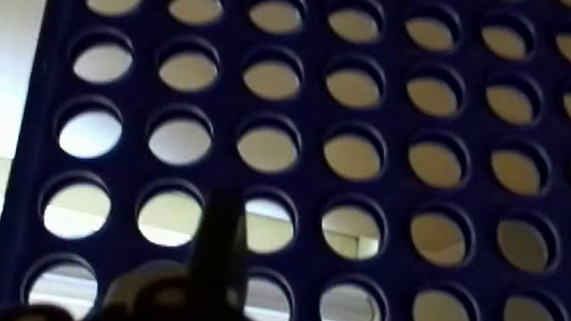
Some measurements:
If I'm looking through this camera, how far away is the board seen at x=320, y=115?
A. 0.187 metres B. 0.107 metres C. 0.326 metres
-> C. 0.326 metres
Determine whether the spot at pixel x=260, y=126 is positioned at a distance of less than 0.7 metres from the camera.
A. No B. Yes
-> B. Yes
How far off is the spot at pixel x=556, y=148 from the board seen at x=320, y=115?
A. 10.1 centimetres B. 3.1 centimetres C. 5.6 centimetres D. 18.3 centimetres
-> A. 10.1 centimetres
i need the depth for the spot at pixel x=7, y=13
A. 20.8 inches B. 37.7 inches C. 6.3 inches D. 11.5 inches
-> A. 20.8 inches
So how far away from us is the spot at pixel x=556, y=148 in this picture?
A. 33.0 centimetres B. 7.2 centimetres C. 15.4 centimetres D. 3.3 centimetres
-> A. 33.0 centimetres
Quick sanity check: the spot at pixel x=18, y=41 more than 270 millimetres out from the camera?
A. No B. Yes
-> B. Yes
